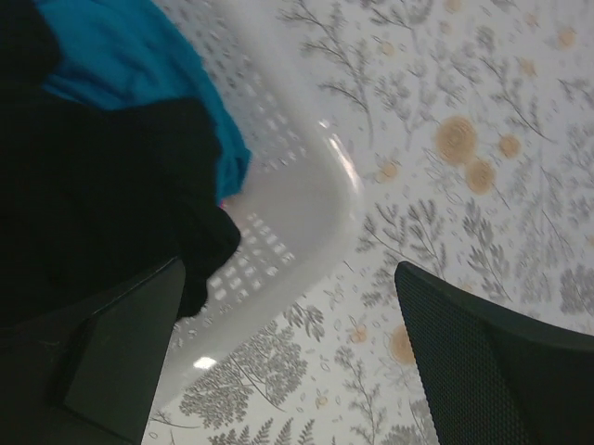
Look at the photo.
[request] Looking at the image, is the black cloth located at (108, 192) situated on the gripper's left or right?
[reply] Left.
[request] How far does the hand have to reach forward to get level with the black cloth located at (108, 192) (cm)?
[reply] Approximately 4.2cm.
